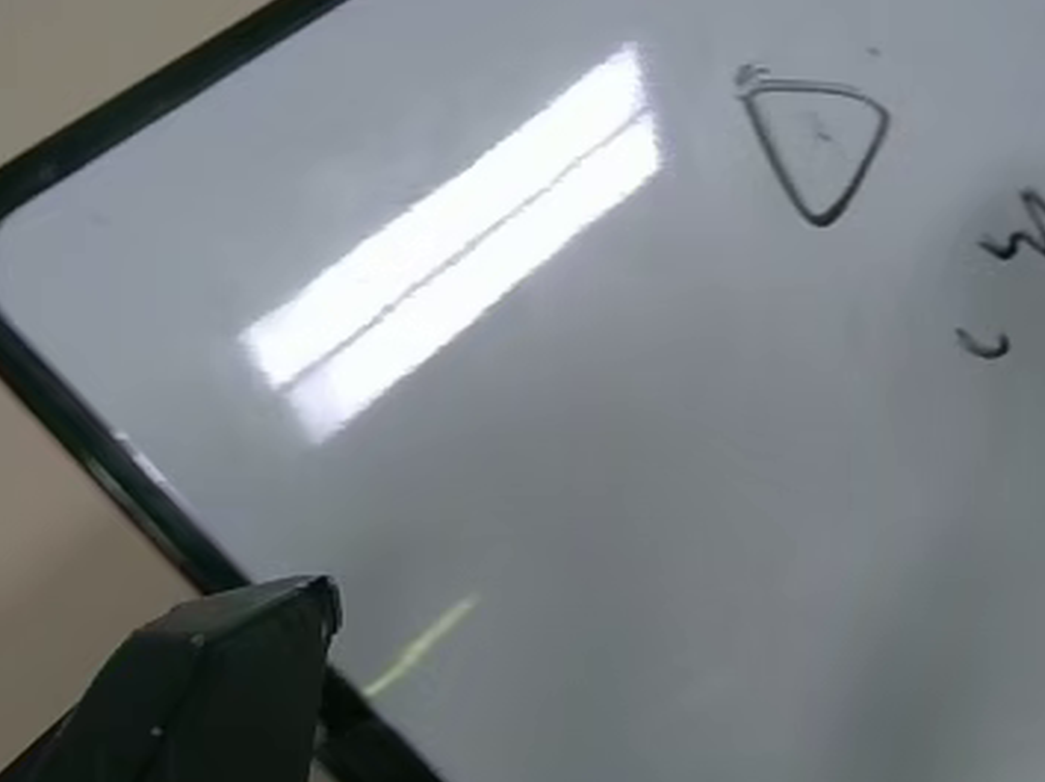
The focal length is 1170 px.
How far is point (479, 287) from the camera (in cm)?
13.6
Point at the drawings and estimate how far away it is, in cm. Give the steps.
Pixel: (813, 143)
Edge pixels: (742, 106), (863, 173)
Apparent size = sqrt((863 - 742)^2 + (173 - 106)^2) = 138 px
True size ≈ 1.9 cm
Distance = focal length * true size / apparent size = 1170 * 1.9 / 138 = 16.1 cm
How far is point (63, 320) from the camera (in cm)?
11.8
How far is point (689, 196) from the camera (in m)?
0.15
